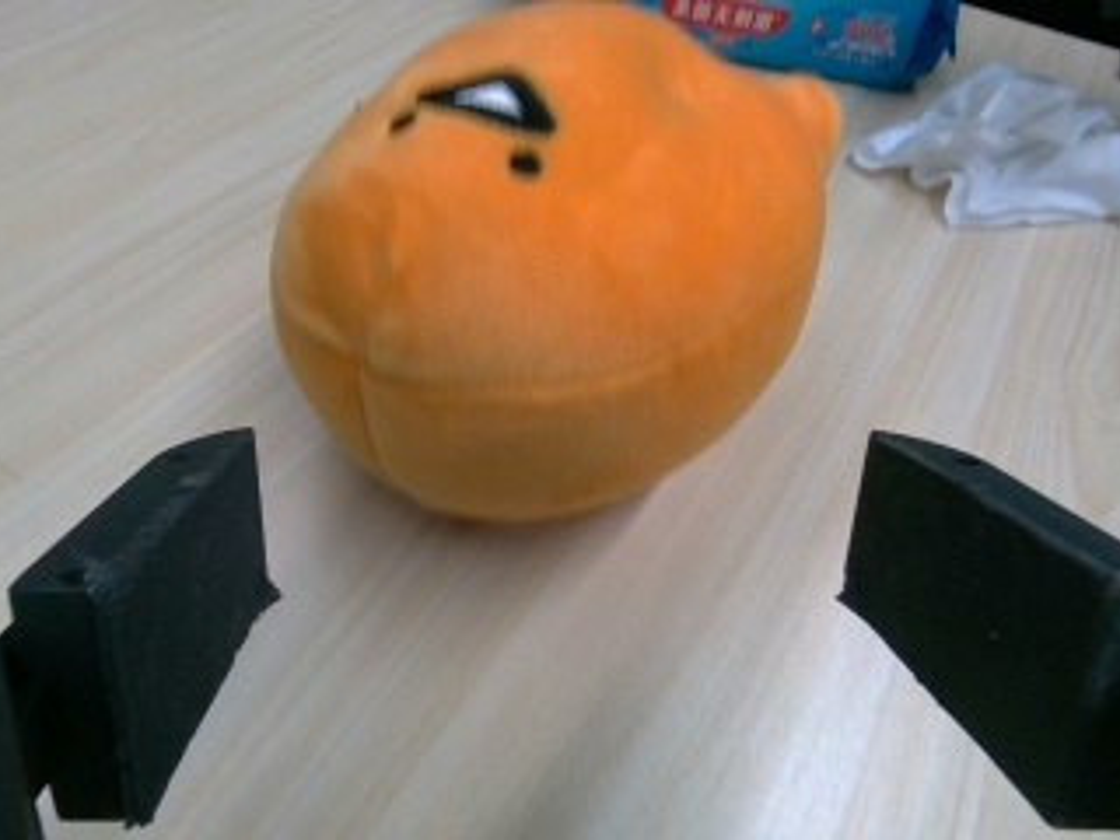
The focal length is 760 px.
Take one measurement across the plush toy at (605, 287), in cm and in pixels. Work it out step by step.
Actual size ~ 11.0 cm
Endpoints: (307, 169), (785, 358)
Size in the image = sqrt((785 - 307)**2 + (358 - 169)**2) = 514 px
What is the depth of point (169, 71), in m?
0.340
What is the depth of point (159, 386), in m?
0.226
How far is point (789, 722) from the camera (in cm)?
17.4
